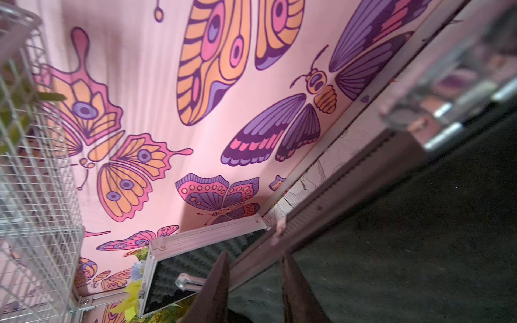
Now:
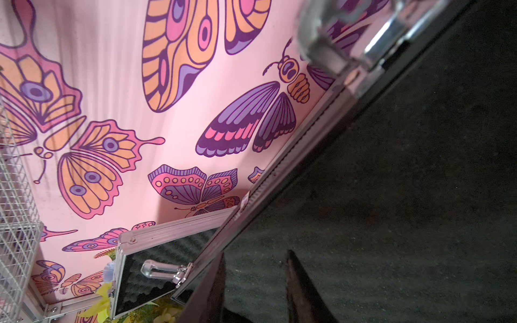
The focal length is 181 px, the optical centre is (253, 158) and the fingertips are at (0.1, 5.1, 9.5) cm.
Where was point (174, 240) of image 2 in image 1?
[199, 247]
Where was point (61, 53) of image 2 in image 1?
[108, 76]
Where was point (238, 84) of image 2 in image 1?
[265, 97]
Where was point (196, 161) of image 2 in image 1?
[221, 170]
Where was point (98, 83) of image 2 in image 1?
[138, 101]
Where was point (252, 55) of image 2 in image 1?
[280, 69]
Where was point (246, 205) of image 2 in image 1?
[285, 231]
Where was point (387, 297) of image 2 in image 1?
out of view
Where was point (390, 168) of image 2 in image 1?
[448, 208]
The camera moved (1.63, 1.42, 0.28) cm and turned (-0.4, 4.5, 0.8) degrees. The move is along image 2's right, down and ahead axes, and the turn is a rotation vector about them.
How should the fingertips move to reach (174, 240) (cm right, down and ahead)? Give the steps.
Same point in image 1: (199, 247)
Lens distortion: small
Corrected for the turn = (199, 247) rotated by (0.4, -4.5, -0.8) degrees = (185, 249)
Disparity in x = 185 - 174 = 11 px
Pixels from centre = 185 - 253 = -68 px
Depth = (focal length · move right - pixels from centre · move ahead) / disparity = (181 · 1.63 - (-68) · 0.28) / 11 = (295.03 - (-19.04)) / 11 = 314.07 / 11 = 28.6 cm
Right of the camera ≈ -12.6 cm
Down from the camera ≈ 12.0 cm
Offset = (right, down, depth) - fingertips = (-12.6, 12.0, 28.6) - (0.1, 5.1, 9.5) = (-12.7, 6.9, 19.1) cm
Is that point where the fingertips would close? no
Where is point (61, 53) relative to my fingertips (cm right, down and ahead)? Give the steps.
Same point in image 1: (108, 76)
Lens distortion: small
Corrected for the turn = (108, 76) rotated by (0.4, -4.5, -0.8) degrees = (81, 71)
Disparity in x = 81 - 61 = 20 px
Pixels from centre = 81 - 253 = -172 px
Depth = (focal length · move right - pixels from centre · move ahead) / disparity = (181 · 1.63 - (-172) · 0.28) / 20 = (295.03 - (-48.16)) / 20 = 343.19 / 20 = 17.2 cm
Right of the camera ≈ -18.3 cm
Down from the camera ≈ -9.4 cm
Offset = (right, down, depth) - fingertips = (-18.3, -9.4, 17.2) - (0.1, 5.1, 9.5) = (-18.4, -14.5, 7.7) cm
Is that point where the fingertips would close? no
